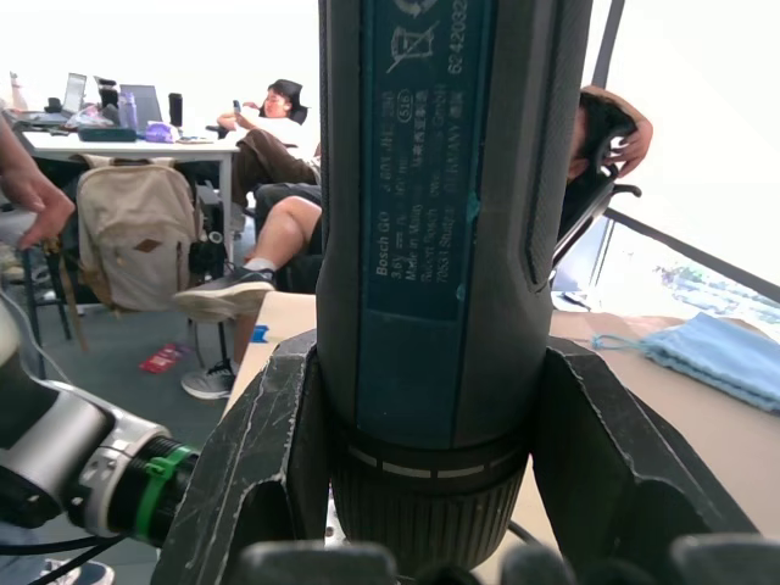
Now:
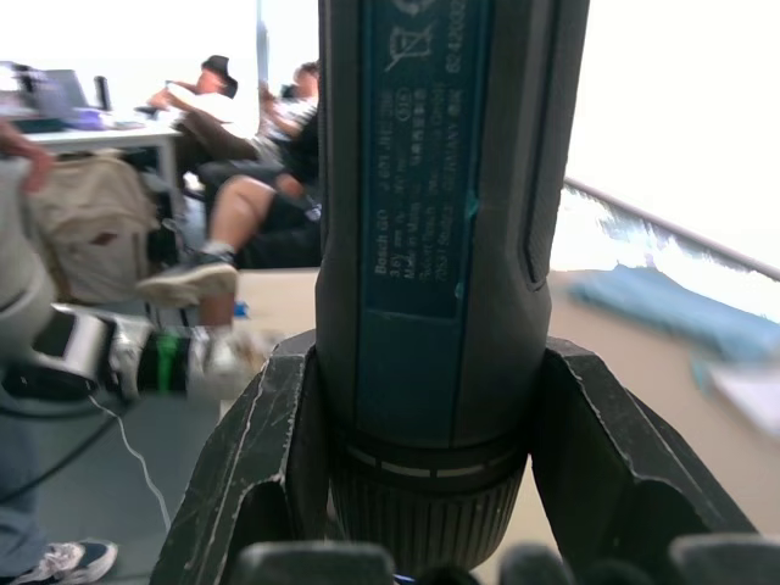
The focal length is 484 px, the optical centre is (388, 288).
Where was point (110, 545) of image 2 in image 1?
[108, 568]
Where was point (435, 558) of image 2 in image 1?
on the gripper
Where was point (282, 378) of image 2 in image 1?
on the gripper
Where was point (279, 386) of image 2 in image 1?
on the gripper
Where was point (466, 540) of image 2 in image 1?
on the gripper
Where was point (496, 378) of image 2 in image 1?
on the gripper
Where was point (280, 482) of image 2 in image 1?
on the gripper
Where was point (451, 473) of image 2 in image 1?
on the gripper
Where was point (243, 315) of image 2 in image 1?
[259, 337]
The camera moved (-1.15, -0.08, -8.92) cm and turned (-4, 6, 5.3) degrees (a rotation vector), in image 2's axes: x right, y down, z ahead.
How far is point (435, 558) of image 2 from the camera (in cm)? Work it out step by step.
In image 1: it moves with the camera, so can't triangulate
Estimated depth ≈ 8.6 cm
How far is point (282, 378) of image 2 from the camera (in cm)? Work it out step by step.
In image 1: it moves with the camera, so can't triangulate
Estimated depth ≈ 7.3 cm
